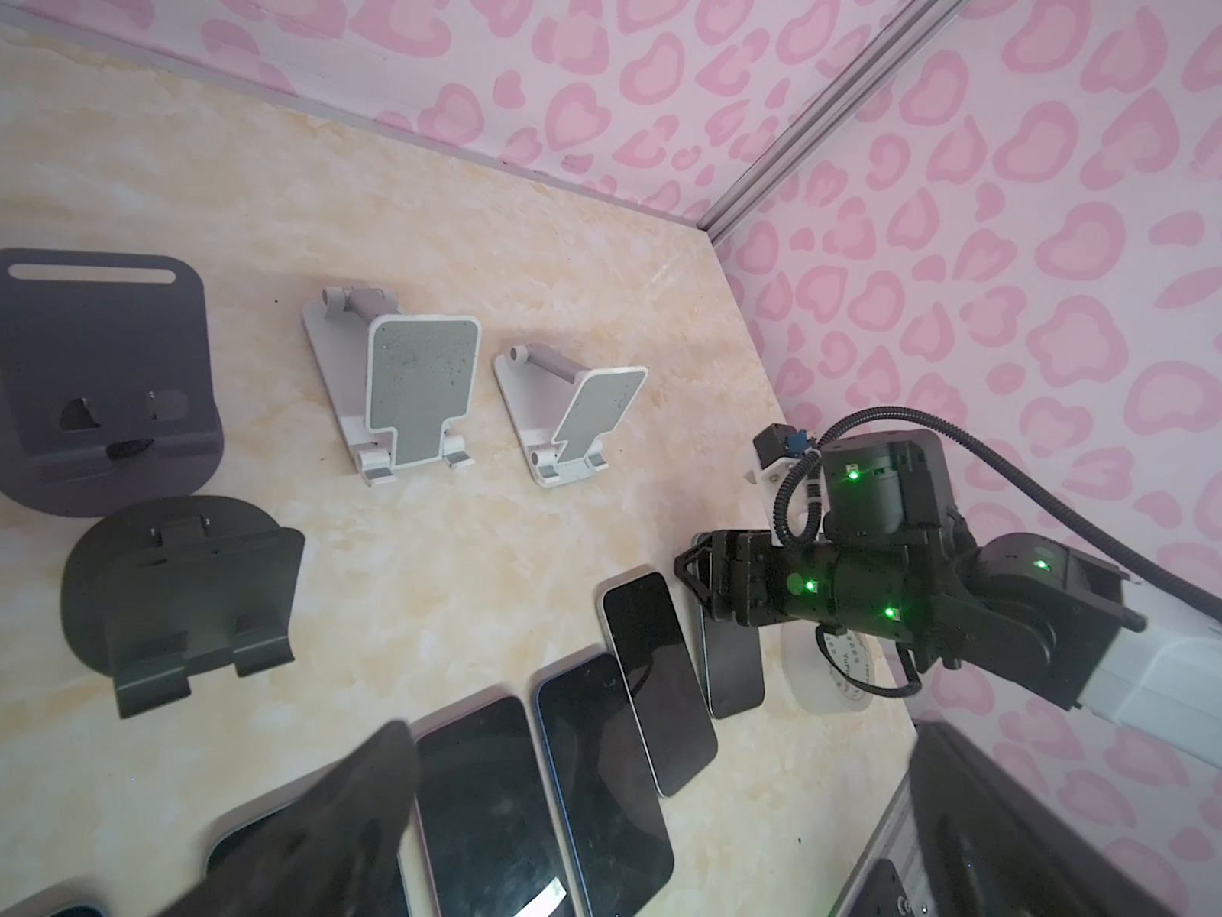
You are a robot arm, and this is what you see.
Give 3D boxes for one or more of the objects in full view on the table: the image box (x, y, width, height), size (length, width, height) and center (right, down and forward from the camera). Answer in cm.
dark gray phone stand: [61, 496, 243, 222]; [9.2, 7.3, 9.5]; [-18.0, 4.5, 23.6] cm
white phone stand: [303, 287, 178, 198]; [12.4, 6.0, 9.1]; [-12.9, -5.6, 33.1] cm
white phone stand: [494, 344, 154, 144]; [10.8, 6.2, 9.5]; [-2.9, -4.7, 40.4] cm

